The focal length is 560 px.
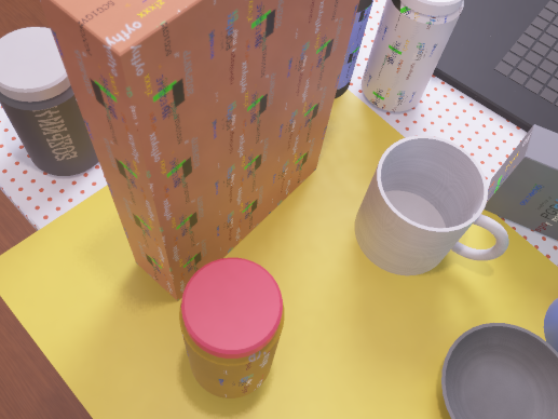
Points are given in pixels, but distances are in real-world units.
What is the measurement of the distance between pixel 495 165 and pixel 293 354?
295 mm

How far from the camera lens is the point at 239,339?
33.8 cm

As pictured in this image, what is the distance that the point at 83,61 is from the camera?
0.852 feet

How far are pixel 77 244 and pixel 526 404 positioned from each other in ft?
1.350

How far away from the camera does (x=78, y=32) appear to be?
24.2 cm

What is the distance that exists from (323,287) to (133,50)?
32.2 cm

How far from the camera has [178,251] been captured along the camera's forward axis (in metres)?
0.414

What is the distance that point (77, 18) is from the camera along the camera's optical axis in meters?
0.235

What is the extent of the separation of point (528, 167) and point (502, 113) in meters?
0.147

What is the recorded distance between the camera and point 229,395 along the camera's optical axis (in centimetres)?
43.8

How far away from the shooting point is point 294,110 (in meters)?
0.416

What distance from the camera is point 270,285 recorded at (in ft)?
1.168

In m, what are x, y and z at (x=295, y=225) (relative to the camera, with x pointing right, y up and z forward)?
(0.015, -0.015, 0.535)

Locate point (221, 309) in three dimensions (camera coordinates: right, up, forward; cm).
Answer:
(-3.5, -6.2, 34.6)

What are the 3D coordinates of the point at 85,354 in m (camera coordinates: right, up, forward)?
(-0.159, -0.120, 0.462)

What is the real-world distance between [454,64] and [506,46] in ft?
0.239

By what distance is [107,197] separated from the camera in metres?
0.533
